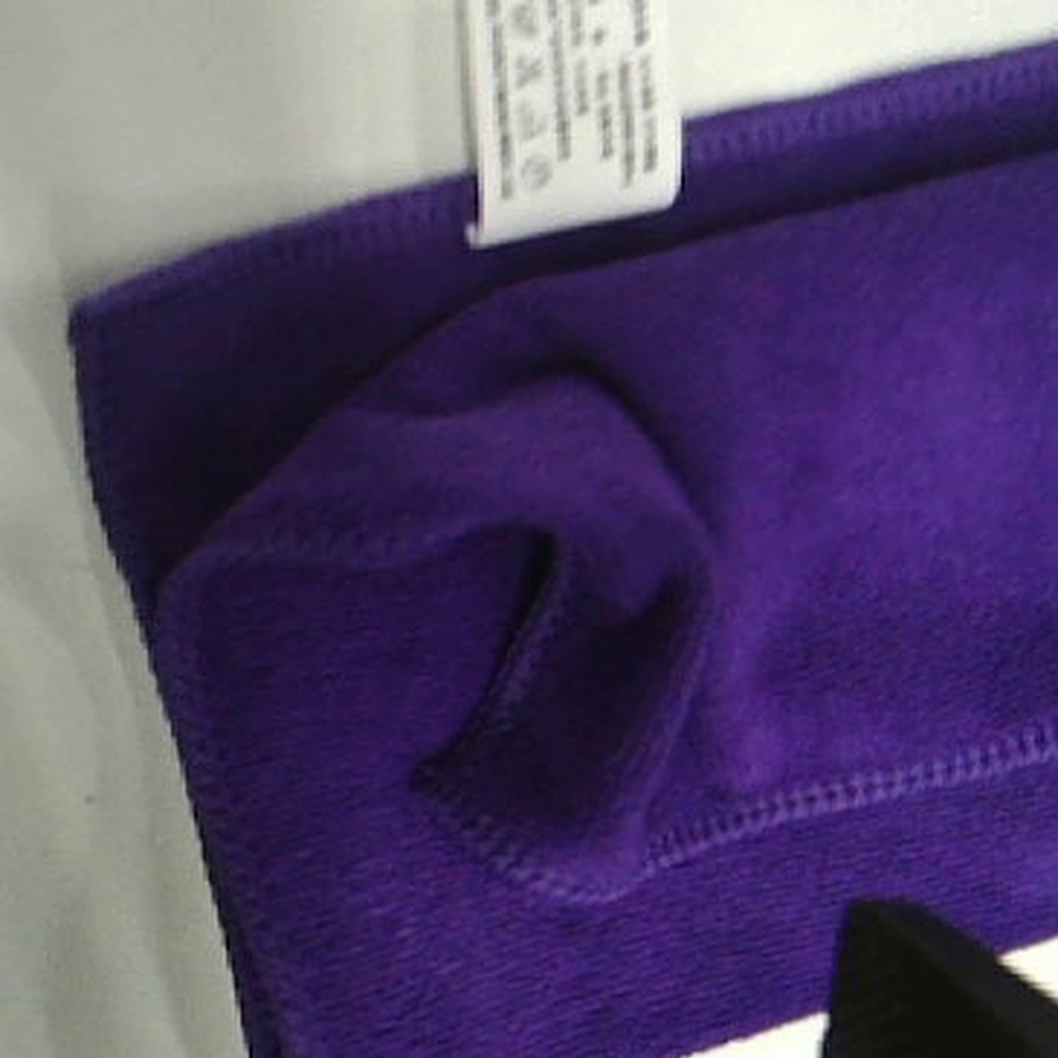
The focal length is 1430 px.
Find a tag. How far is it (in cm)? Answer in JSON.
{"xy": [569, 117], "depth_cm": 18.6}
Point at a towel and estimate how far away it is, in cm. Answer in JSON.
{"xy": [836, 494], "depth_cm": 19.2}
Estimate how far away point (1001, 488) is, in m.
0.197
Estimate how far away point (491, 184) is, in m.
0.185
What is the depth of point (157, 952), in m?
0.196
